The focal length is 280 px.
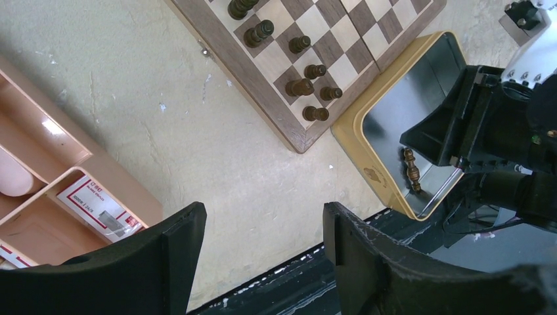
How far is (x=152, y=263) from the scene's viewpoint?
0.087 meters

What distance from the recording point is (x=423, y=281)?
5.0 centimetres

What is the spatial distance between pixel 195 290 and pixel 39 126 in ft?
0.731

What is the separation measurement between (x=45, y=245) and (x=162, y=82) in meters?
0.163

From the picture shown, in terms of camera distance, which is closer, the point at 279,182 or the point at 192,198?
the point at 192,198

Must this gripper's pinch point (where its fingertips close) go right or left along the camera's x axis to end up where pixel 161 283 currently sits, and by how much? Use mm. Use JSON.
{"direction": "left", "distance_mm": 32}

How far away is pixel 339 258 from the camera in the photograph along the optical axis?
0.390 feet

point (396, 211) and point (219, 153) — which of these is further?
point (396, 211)

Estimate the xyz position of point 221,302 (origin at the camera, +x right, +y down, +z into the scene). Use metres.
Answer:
(-0.074, 0.169, 0.335)

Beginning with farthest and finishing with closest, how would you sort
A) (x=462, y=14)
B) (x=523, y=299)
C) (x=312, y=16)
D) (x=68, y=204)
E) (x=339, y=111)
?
(x=462, y=14), (x=339, y=111), (x=312, y=16), (x=68, y=204), (x=523, y=299)

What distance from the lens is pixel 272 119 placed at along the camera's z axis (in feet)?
0.977

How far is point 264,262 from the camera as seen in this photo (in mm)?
352

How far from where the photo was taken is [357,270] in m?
0.093

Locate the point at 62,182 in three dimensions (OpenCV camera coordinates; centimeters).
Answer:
(-18.6, 1.9, 23.6)

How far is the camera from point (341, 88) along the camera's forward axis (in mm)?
323

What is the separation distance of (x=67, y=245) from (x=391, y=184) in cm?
33.4

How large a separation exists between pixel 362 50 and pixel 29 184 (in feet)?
1.100

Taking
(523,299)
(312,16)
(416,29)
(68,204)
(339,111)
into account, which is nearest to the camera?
(523,299)

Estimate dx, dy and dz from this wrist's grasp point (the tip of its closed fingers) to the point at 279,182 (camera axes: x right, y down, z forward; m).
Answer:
(0.004, 0.001, 0.193)

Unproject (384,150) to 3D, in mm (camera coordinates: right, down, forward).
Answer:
(143, -14, 396)

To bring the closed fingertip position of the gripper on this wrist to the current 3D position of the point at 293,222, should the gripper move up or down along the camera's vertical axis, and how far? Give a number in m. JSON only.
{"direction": "down", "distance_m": 0.055}

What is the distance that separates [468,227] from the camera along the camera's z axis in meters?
0.494

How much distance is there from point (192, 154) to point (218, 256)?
12.3cm

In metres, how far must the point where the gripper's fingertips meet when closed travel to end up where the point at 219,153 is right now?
0.172

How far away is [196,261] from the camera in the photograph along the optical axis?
0.130 m

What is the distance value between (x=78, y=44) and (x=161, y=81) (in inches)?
2.77

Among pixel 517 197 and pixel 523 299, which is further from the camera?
pixel 517 197
